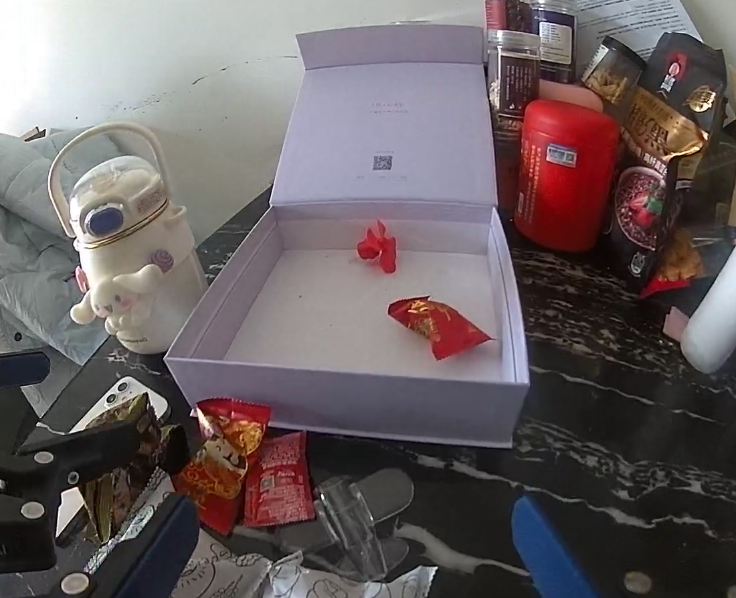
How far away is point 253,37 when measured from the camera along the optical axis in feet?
1.96

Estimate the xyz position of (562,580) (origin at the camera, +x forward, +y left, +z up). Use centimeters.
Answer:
(6.8, -4.5, -6.0)

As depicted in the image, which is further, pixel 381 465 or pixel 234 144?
pixel 234 144

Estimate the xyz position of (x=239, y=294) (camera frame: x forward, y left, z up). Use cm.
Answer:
(34.7, 11.1, 0.6)

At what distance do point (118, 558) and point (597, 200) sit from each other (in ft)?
1.51

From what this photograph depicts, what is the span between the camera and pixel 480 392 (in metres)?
0.21

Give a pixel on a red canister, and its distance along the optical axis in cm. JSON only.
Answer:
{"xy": [563, 175], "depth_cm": 36.6}

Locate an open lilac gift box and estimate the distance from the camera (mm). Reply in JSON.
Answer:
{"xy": [345, 405], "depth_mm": 239}

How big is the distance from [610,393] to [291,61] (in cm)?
66.6

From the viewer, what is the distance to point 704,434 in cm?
22.5

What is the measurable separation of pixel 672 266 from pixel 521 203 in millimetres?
178

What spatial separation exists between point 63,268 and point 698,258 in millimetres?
1007

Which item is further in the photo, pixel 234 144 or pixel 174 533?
pixel 234 144

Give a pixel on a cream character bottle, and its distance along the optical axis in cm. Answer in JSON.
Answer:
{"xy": [128, 251], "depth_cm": 26.5}

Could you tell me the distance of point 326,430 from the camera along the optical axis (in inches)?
10.13

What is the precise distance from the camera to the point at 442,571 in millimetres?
180

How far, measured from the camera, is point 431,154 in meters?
0.40

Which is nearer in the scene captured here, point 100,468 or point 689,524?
point 100,468

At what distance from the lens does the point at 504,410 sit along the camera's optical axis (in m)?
0.22

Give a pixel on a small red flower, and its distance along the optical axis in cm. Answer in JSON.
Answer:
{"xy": [378, 244], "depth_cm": 38.8}

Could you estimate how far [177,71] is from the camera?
67.3 cm

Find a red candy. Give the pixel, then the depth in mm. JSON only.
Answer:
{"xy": [436, 327], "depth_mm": 285}

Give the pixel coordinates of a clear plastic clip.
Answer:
(358,518)
